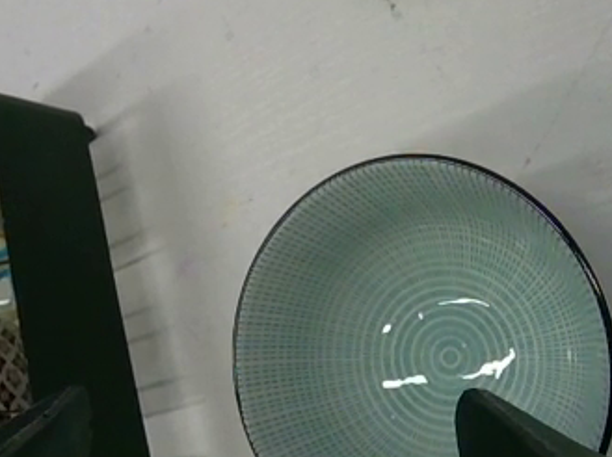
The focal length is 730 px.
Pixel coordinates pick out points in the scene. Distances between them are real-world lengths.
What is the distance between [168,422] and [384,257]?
14.6cm

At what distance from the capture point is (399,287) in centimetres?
24.0

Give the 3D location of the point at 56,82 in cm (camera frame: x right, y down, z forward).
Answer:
(-12.8, -7.4, 38.1)

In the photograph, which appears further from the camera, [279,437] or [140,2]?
[140,2]

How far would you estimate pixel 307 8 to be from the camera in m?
0.290

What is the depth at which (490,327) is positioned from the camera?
23.5cm

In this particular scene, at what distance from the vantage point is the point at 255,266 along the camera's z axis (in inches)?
8.64

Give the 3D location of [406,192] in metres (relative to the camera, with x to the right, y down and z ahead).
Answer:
(0.028, -0.010, 0.208)

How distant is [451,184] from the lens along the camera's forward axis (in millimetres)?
198

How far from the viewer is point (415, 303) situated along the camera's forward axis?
0.800ft

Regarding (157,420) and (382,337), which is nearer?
(382,337)

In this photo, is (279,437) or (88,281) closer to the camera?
(279,437)

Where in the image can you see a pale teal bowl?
(423, 363)

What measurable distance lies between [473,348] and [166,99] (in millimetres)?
179

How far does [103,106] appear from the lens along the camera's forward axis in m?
0.357

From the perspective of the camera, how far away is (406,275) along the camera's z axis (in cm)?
23.8

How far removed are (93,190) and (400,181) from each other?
16.5cm

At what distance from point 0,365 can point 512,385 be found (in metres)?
0.204
